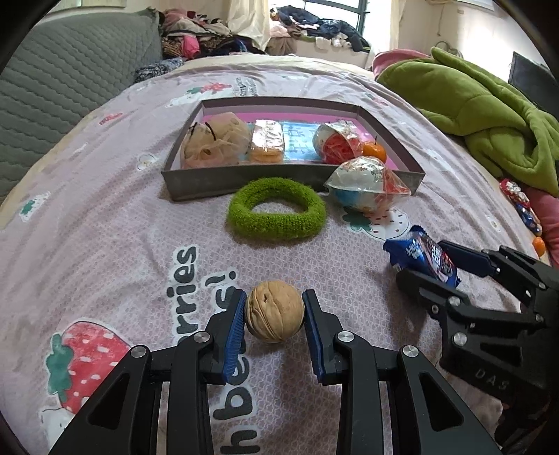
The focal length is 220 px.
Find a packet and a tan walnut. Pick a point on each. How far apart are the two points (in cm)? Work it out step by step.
Packet: at (425, 257), depth ~ 11.6 cm
Tan walnut: at (274, 312), depth ~ 9.6 cm
Difference across the image ~ 10.0 cm
Depth difference = 11.6 - 9.6 = 2.0 cm
Total distance = sqrt(difference across the image**2 + depth difference**2) = sqrt(10.0**2 + 2.0**2) = 10.2 cm
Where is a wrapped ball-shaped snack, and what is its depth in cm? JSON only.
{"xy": [367, 189], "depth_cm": 16.2}
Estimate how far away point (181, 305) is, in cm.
13.4
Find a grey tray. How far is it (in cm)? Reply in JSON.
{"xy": [245, 179], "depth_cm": 19.6}
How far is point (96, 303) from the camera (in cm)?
11.8
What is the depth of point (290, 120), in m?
0.32
